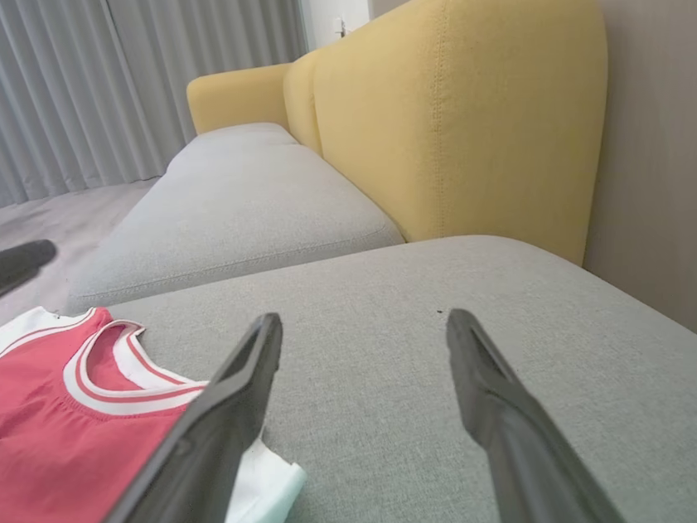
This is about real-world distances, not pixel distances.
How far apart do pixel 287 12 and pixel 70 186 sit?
7.648ft

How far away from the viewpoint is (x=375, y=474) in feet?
0.70

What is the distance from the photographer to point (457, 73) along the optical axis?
1.903 feet

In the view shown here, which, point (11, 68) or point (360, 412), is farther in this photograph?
point (11, 68)

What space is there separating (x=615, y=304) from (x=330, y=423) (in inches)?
10.78

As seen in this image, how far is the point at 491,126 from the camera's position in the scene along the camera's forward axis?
606 millimetres

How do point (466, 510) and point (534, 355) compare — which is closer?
point (466, 510)

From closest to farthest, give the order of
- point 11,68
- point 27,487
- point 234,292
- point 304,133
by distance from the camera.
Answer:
1. point 27,487
2. point 234,292
3. point 304,133
4. point 11,68

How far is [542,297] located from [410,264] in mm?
143

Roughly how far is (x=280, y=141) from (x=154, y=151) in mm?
2295

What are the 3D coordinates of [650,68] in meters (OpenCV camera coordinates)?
(0.427, -0.274, 0.572)

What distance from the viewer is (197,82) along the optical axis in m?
2.75

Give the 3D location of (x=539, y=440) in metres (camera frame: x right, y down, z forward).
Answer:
(0.032, 0.030, 0.065)

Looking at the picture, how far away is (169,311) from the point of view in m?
0.41

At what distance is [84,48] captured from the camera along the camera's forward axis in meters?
3.21

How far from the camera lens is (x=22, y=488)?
218 millimetres

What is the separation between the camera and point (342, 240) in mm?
672
